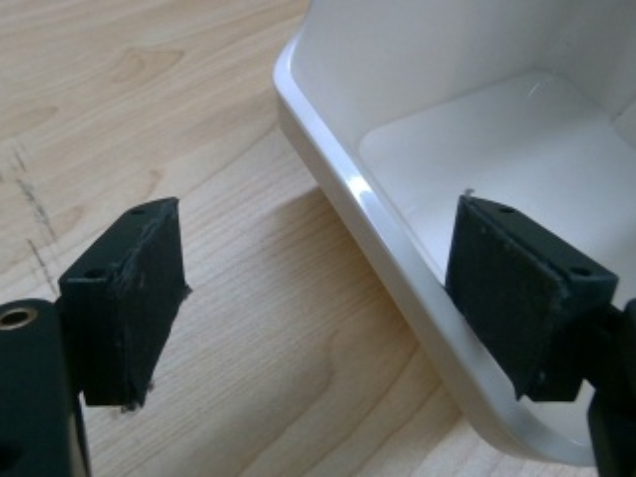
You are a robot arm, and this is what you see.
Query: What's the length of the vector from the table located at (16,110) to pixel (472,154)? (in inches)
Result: 8.0 inches
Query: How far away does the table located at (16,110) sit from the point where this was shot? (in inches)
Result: 7.2 inches
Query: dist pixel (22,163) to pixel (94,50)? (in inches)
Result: 2.9 inches
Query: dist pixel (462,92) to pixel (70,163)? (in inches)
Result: 7.0 inches
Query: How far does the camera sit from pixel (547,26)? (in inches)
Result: 8.2 inches
